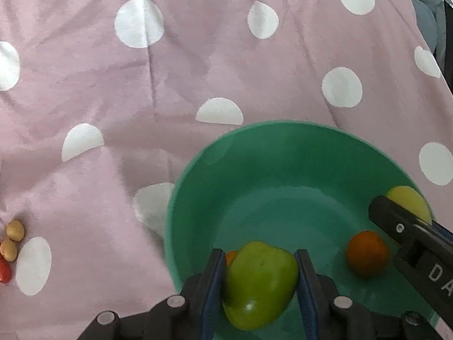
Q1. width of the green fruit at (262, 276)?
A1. The green fruit at (262, 276): about 3.0 centimetres.

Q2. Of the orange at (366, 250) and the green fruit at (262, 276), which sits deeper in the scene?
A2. The orange is the more distant one.

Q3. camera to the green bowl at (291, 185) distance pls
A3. 24.9 centimetres or so.

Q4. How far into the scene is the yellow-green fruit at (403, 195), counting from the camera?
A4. Maybe 13.8 centimetres.

